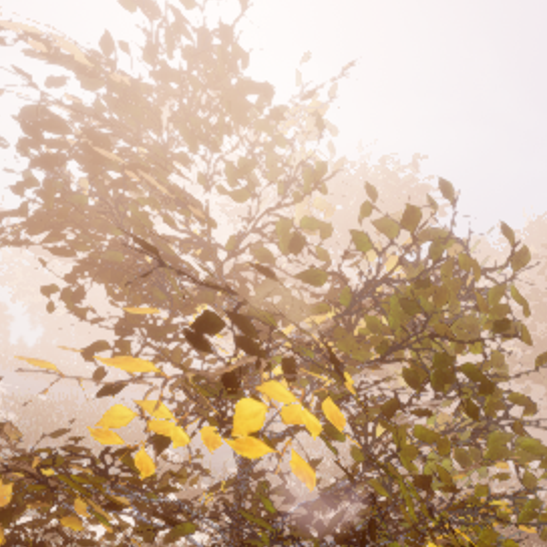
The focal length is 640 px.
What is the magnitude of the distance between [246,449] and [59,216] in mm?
3333

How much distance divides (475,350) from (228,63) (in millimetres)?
2589

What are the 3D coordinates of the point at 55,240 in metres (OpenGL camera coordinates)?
(-1.78, 0.22, -5.50)

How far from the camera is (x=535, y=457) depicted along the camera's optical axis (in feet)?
17.1

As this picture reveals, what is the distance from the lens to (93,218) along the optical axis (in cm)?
595

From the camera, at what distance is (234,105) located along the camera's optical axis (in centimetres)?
510

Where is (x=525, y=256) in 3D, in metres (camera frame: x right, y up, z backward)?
(1.90, 0.09, -4.85)

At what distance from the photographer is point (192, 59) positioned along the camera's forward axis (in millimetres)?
4980

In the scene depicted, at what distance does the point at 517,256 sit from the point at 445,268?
0.57 m

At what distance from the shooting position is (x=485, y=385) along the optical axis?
3160 millimetres

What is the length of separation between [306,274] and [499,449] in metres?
2.20

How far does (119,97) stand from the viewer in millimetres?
5307

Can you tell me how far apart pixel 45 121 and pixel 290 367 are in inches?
104

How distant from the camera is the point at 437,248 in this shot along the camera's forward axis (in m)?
3.39

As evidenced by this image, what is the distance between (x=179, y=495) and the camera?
23.1m

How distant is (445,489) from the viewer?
16.3 feet

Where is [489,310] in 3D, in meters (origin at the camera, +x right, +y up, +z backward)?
(1.49, -0.28, -4.37)
